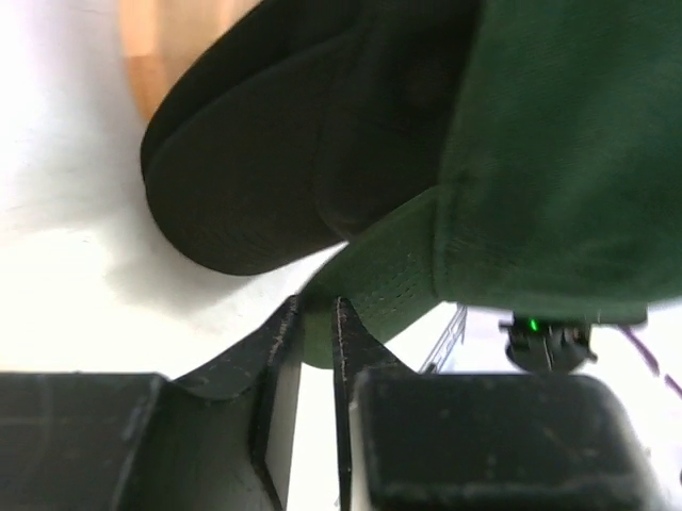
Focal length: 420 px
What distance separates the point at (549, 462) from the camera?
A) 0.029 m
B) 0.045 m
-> A)
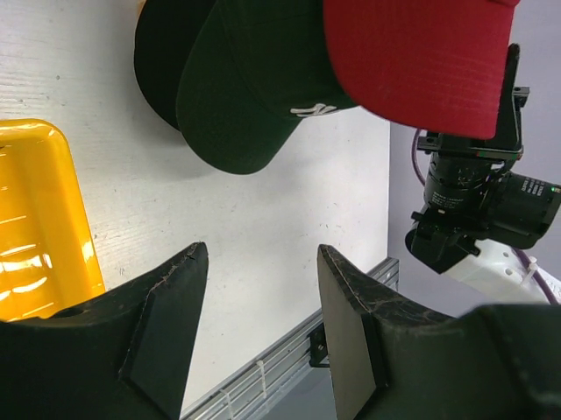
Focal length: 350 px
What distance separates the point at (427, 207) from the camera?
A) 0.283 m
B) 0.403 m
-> B)
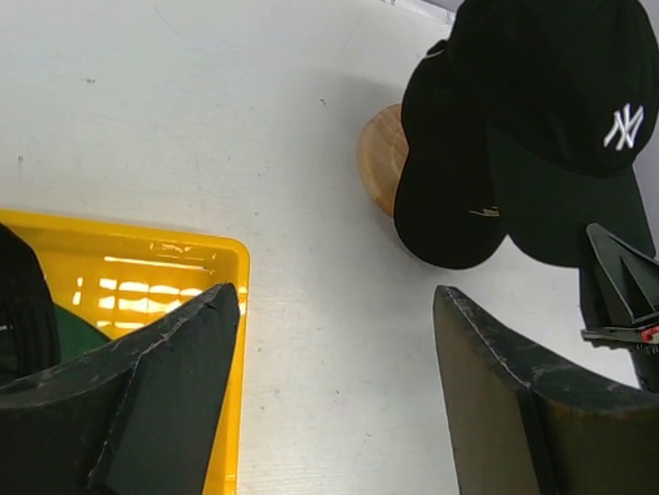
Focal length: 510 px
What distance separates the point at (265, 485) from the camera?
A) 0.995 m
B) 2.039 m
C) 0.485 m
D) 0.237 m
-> C)
